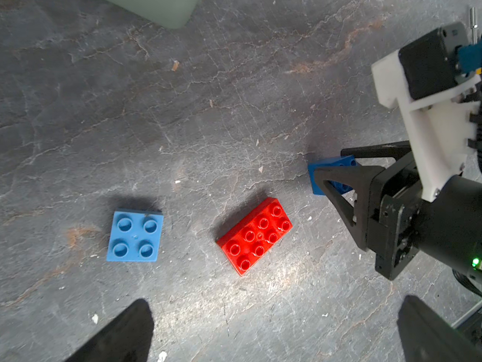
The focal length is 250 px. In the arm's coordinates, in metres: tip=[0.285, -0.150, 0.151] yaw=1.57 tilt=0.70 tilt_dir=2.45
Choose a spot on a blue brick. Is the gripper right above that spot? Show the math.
Blue brick: at (135, 234)
Where the gripper would land: (195, 243)
Error right in the picture ≈ -0.046 m
Error up in the picture ≈ 0.014 m
Picture right, in the arm's axes = (cos(yaw), sin(yaw)) = (cos(1.57), sin(1.57)) = (0.001, 1.000)
Picture up, in the arm's axes = (-sin(yaw), cos(yaw)) = (-1.000, 0.001)
Move = error right · picture right + error up · picture up = -0.046 · (0.001, 1.000) + 0.014 · (-1.000, 0.001) = (-0.014, -0.046) m
Goal = tip + move = (0.285, -0.150) + (-0.014, -0.046) = (0.271, -0.196) m
Length of the move = √((-0.014)² + (-0.046)²) = 0.048 m
Lined up (within 0.02 m)? 0.048 ≥ 0.02, so no
